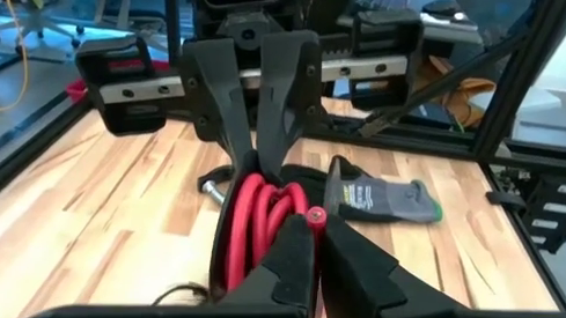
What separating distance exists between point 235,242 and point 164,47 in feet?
9.79

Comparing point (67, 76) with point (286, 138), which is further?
point (67, 76)

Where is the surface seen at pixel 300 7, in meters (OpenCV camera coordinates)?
(0.010, -0.085, 0.213)

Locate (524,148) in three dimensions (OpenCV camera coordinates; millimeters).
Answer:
(448, -19, 701)

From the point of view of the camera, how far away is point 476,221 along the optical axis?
54.7 centimetres

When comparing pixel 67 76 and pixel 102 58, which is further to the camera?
pixel 67 76

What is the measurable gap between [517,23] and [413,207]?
1.038 ft

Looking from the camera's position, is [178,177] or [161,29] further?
[161,29]

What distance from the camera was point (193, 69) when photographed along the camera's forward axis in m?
0.19

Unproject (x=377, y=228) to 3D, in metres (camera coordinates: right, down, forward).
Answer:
(0.129, 0.095, 0.514)

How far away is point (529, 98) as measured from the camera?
1.00 m

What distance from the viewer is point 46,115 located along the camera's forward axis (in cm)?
222.4

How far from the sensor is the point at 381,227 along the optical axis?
517mm

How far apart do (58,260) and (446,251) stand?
0.48 metres

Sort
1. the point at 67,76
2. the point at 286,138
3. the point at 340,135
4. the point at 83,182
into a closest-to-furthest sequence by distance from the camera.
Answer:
the point at 286,138 < the point at 83,182 < the point at 340,135 < the point at 67,76

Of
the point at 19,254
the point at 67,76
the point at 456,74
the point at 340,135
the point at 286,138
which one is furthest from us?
the point at 67,76

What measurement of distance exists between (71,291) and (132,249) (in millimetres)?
78

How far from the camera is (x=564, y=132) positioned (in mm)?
2455

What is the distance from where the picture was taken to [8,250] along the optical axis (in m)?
0.42

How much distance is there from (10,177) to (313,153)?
457 mm

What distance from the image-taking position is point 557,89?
2.79m

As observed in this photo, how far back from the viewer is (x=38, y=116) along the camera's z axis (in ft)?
7.22

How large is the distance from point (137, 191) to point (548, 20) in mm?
630
